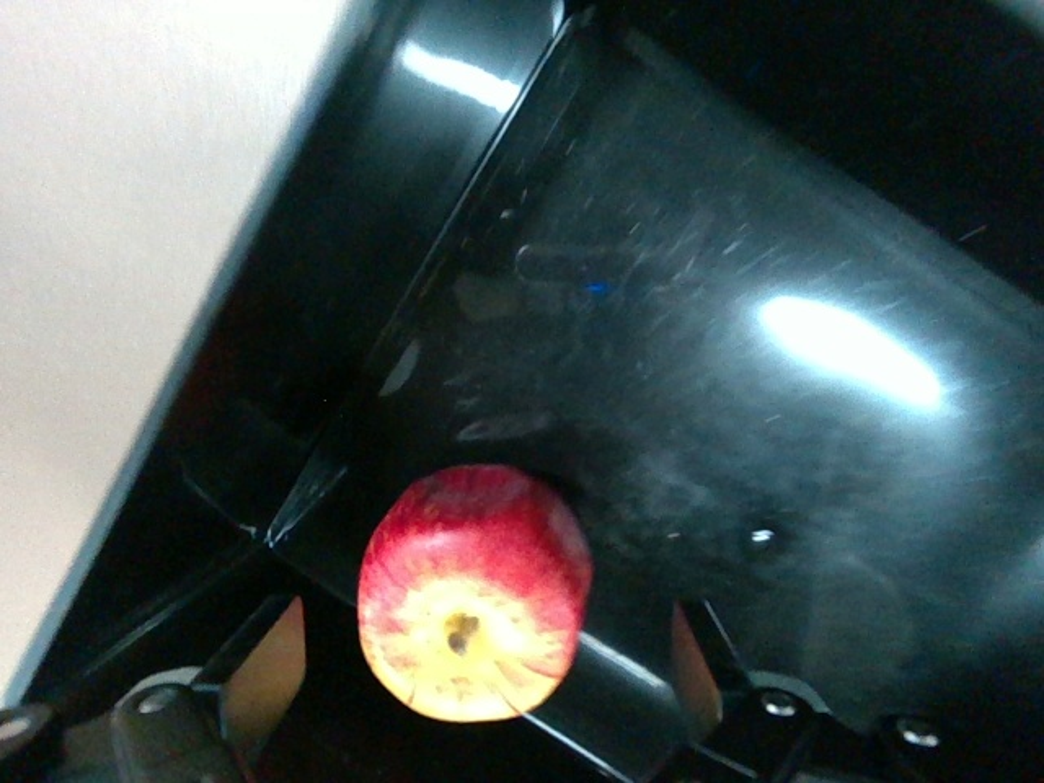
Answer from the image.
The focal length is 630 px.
**What's the grasp width for the apple? No need to be exact.**
Best guess: 0.07m.

**Who's closer to the camera, the apple or the box?**
The apple is in front.

